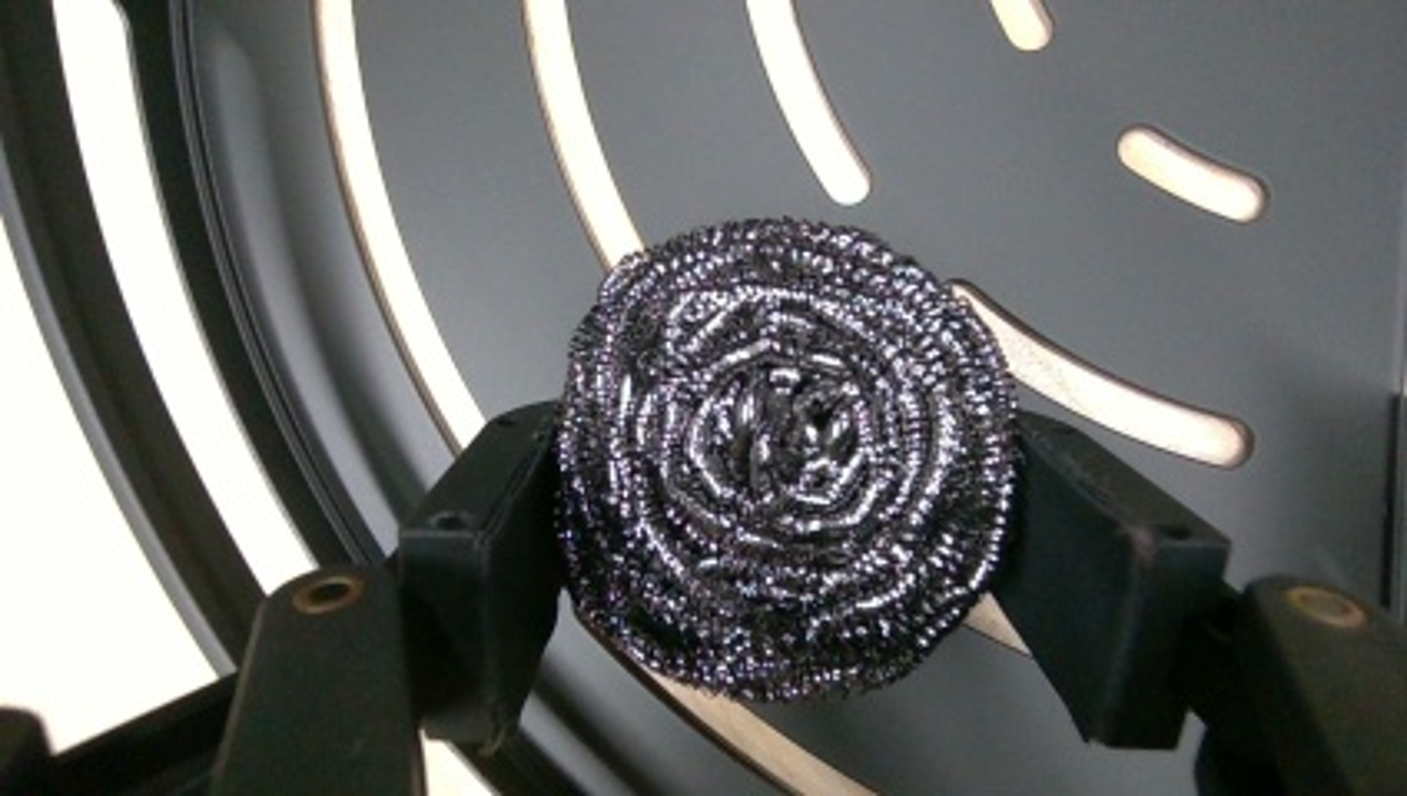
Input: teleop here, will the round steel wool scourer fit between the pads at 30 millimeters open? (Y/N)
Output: N
